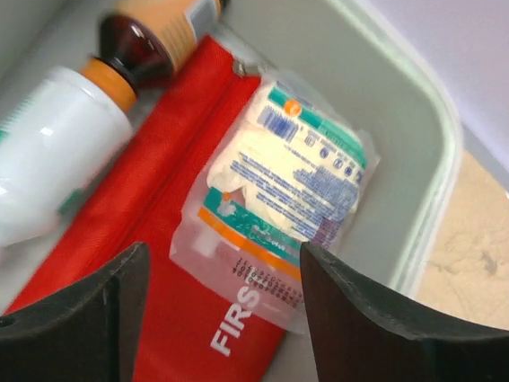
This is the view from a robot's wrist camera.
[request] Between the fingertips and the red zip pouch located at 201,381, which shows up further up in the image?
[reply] The fingertips
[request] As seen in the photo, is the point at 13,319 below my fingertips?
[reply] Yes
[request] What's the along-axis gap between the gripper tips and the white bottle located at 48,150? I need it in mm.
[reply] Approximately 41 mm
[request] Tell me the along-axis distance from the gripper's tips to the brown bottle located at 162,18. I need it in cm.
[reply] Approximately 10.7 cm
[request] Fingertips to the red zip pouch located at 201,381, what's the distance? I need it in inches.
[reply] Approximately 3.6 in
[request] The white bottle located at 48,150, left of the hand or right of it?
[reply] Left
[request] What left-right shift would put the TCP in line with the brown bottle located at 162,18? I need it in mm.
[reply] Left 31 mm
